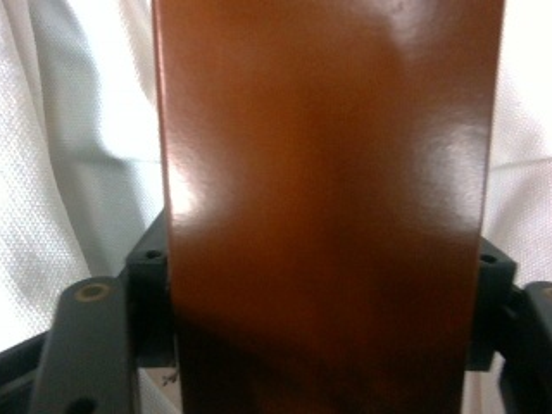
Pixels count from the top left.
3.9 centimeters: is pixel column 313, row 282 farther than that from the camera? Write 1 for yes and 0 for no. 1
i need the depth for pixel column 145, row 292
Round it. roughly 8 centimeters
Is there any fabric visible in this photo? Yes, there is fabric visible behind the gripper.
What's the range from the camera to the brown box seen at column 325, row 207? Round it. roughly 7 centimeters
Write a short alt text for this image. A glossy brown, box-like object fills the middle of the view between dark gripper parts, with pale cloth behind it.
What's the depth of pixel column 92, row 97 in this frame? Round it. roughly 11 centimeters
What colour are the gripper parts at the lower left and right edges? The gripper parts are black or dark grey.
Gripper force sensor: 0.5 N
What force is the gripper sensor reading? The gripper force sensor reads 0.5 N.
